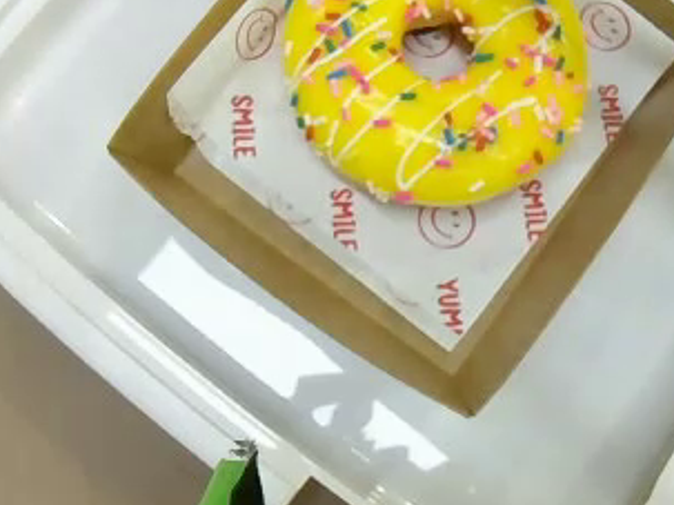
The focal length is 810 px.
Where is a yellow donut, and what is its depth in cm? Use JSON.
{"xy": [419, 139], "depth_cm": 22.0}
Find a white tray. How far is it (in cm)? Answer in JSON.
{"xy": [517, 494], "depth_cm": 23.9}
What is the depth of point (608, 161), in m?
0.251
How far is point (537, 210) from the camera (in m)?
0.253
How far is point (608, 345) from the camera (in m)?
0.249
